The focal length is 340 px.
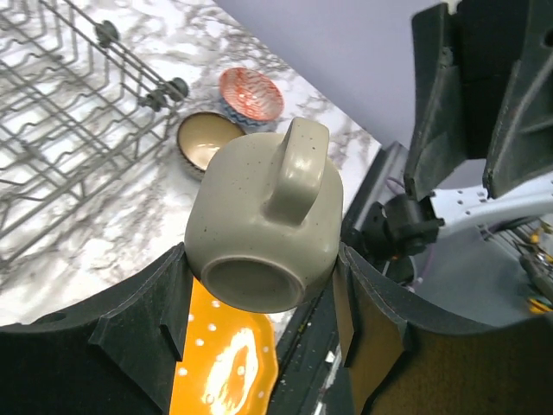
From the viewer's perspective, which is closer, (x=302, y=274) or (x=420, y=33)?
(x=302, y=274)

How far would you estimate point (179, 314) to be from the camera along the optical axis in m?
0.12

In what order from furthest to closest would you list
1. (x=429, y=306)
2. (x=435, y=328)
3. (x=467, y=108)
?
1. (x=467, y=108)
2. (x=429, y=306)
3. (x=435, y=328)

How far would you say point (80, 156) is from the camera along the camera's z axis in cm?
45.3

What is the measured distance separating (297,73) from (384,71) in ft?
0.63

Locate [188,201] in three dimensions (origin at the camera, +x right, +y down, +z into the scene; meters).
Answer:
(-0.133, -0.016, 0.498)

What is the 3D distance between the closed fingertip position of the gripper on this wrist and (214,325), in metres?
0.27

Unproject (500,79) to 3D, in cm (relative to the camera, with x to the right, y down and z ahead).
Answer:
(13.2, -7.9, 20.0)

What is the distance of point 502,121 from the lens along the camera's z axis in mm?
157

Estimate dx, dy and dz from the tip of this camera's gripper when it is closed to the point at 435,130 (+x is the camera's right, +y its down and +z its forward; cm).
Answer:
(9.7, -6.5, 4.5)

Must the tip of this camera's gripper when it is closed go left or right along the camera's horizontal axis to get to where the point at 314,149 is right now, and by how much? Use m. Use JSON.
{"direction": "right", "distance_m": 0.018}

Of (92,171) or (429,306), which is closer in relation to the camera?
(429,306)

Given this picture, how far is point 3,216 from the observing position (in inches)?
15.11

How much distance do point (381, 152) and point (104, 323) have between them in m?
0.77

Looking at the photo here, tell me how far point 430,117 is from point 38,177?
0.45 metres

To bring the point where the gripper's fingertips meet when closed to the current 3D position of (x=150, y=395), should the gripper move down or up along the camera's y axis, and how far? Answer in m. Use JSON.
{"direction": "down", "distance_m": 0.032}

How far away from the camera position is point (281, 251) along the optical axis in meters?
0.11

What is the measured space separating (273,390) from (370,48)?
0.64 meters

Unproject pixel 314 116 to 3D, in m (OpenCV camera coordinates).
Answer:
(0.073, -0.202, 0.716)

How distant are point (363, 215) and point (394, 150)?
23.1 cm

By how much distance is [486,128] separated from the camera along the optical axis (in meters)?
0.21

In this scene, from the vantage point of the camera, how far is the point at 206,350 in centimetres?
37.2

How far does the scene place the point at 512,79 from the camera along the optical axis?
0.16m

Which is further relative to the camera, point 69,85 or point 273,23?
point 273,23

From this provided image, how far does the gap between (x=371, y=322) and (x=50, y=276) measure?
0.41m

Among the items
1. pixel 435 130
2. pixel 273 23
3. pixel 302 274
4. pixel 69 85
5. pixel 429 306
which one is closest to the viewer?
pixel 429 306

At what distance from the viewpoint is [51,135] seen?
446 millimetres
